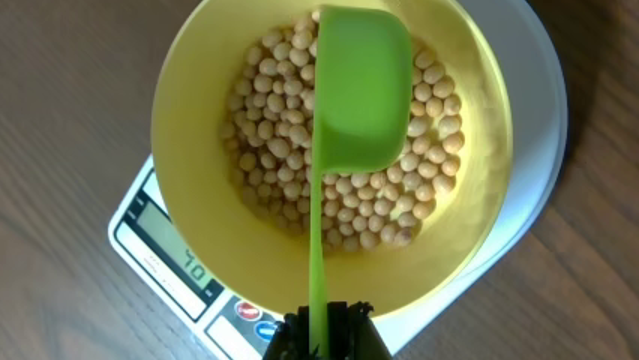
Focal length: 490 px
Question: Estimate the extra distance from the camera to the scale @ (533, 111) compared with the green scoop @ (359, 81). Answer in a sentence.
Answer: Subtracting the depth of the green scoop @ (359, 81) from that of the scale @ (533, 111) gives 2.4 inches.

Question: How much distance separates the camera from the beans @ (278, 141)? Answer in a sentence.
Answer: The camera's distance to the beans @ (278, 141) comes out to 7.5 inches.

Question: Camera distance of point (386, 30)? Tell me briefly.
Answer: The distance between the lens and point (386, 30) is 4.6 inches.

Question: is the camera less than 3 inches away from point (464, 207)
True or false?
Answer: False.

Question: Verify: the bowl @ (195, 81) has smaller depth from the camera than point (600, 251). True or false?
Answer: True.

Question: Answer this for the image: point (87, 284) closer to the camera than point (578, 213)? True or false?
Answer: False.

